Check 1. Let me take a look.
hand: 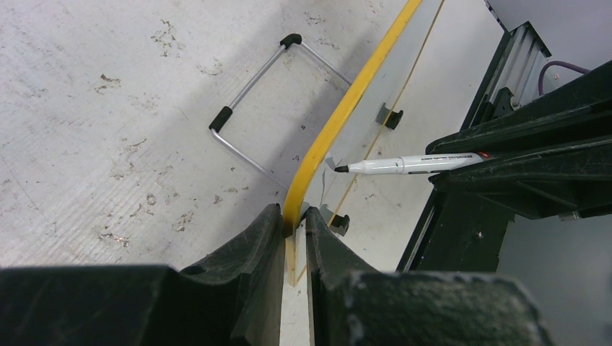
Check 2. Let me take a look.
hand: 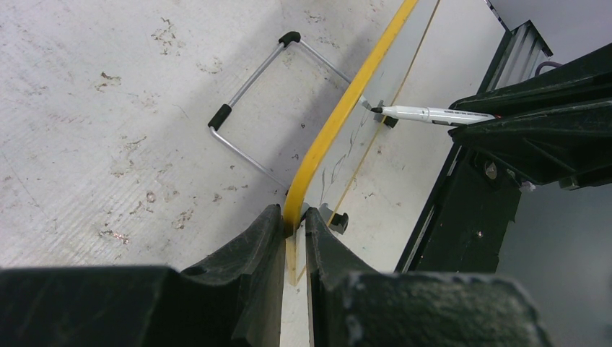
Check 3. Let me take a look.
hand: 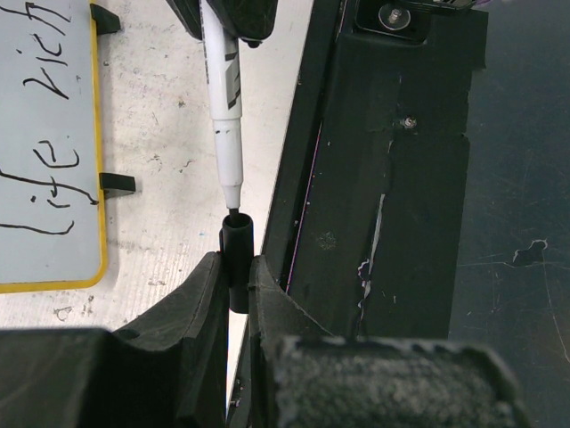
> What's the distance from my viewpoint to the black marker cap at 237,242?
133 millimetres
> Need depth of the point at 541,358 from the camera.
323 millimetres
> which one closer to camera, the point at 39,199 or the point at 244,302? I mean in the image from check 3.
The point at 244,302
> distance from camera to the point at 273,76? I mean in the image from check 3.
359 millimetres
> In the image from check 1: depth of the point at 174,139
279 millimetres
